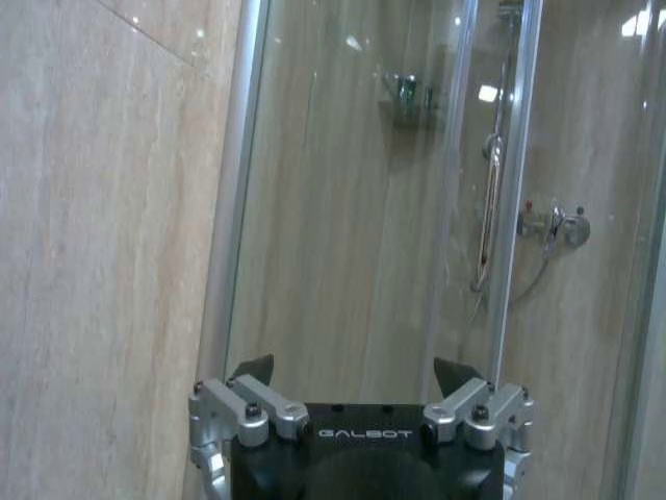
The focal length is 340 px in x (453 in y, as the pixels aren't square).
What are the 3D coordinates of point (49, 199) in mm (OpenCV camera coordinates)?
(-334, -49, 387)

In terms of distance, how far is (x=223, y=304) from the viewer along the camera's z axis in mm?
595

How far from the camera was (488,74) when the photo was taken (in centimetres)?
45.3

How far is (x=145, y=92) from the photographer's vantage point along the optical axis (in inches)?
18.32

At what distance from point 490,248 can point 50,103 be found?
539 mm

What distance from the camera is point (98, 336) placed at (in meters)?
0.453

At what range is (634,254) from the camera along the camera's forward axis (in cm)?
98.5

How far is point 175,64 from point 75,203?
8.02 inches

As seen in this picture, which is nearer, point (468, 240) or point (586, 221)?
point (468, 240)

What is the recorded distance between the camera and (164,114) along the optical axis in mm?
495

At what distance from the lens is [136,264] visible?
487 mm

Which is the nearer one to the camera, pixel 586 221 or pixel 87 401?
pixel 87 401

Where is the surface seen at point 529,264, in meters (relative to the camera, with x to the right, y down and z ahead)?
(0.627, 0.021, 1.101)

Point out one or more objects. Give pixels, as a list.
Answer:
- glass shower door [343,208]

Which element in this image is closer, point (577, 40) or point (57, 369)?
point (57, 369)

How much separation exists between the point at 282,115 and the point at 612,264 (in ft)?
3.379

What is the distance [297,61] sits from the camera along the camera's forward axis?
0.565 meters

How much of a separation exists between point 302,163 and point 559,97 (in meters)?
1.033
